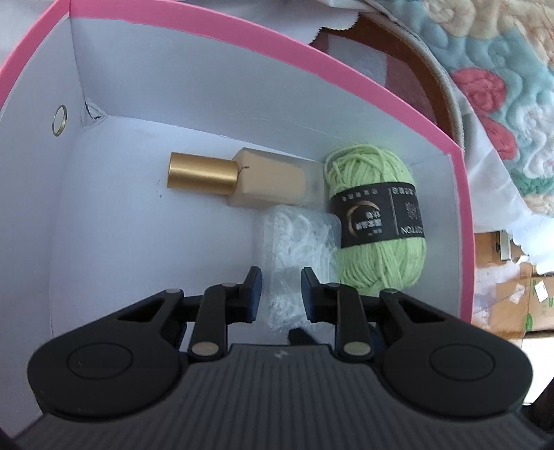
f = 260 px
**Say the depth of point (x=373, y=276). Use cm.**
17.0

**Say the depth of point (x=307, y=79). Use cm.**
12.7

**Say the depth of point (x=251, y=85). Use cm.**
13.4

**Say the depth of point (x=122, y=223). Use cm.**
14.4

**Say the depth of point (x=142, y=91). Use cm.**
13.4

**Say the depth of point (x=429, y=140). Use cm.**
17.0

